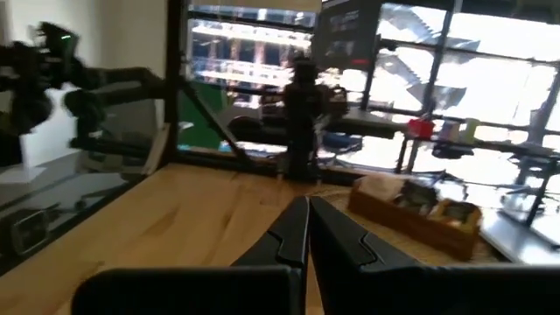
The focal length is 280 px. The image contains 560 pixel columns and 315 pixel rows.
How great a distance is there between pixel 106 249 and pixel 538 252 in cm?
311.0

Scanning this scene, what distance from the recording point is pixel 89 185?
58.3 cm

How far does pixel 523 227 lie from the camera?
2782mm

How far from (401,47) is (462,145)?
4.686 feet

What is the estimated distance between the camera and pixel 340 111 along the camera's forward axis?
607mm

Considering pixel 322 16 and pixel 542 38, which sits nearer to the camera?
pixel 322 16

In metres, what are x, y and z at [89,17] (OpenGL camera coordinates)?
(-1.873, 1.362, -2.697)

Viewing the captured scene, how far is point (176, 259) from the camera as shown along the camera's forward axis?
400 millimetres

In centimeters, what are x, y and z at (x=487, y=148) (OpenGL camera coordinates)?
(176.6, 9.2, -244.9)

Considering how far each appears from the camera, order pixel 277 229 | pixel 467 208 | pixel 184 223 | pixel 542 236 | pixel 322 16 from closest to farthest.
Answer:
1. pixel 277 229
2. pixel 184 223
3. pixel 467 208
4. pixel 322 16
5. pixel 542 236

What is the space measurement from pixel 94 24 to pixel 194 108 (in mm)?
2771

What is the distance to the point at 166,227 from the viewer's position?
1.547 ft

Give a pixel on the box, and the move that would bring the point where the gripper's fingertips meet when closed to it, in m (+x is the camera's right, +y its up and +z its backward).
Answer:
(425, 221), offset (0.248, -0.097, -0.409)

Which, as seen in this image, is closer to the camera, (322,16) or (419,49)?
(322,16)

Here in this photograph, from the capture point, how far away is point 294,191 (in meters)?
0.705

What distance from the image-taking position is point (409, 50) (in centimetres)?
318.9

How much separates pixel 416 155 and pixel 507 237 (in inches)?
51.84

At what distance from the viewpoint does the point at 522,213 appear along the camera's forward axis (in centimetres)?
300.0
